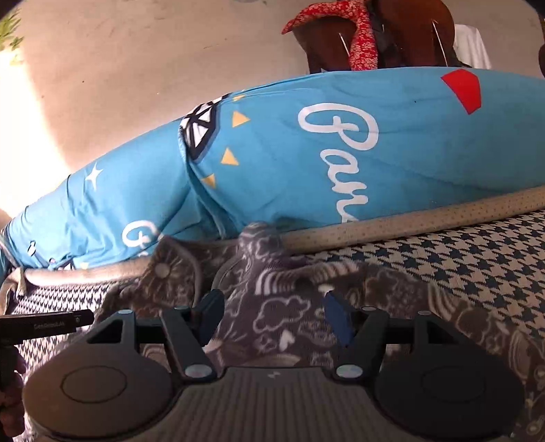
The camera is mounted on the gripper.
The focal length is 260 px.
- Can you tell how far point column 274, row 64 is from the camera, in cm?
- Point column 274, row 64 sits about 111.1 cm away.
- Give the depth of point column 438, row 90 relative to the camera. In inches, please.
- I'd estimate 8.1 in.
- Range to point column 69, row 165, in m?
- About 0.658 m.
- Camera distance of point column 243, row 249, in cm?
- Point column 243, row 249 sits about 23.9 cm away.
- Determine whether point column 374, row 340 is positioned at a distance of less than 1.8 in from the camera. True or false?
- False
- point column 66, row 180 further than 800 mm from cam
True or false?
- False
